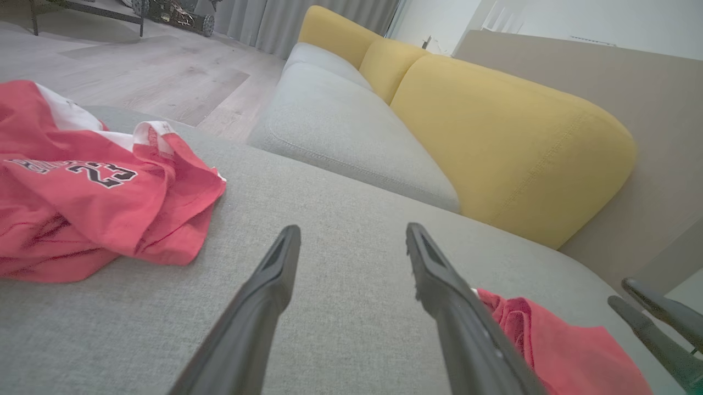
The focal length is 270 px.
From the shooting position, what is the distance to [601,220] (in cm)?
72.1

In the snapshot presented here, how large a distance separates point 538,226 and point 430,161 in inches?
13.58

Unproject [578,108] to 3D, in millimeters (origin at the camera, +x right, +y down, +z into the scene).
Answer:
(512, -230, 590)

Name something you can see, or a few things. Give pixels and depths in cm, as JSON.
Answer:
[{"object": "garment", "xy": [566, 350], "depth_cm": 22.7}]

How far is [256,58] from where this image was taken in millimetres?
2707

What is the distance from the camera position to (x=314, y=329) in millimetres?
197

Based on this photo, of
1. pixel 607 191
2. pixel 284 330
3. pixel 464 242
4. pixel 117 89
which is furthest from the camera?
pixel 117 89

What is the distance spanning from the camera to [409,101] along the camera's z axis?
1326mm

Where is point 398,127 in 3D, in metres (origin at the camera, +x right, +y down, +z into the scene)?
(0.172, -0.308, 0.998)

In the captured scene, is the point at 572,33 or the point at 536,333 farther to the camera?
the point at 572,33

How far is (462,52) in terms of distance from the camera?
1.616m

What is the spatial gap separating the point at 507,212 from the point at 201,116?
4.201 feet

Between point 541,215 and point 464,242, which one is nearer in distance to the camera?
point 464,242

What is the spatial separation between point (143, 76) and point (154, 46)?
2.191 ft

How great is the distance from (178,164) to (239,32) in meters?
3.634

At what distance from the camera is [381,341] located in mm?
211

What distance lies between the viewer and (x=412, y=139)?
0.953m

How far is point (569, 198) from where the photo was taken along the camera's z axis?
657 mm
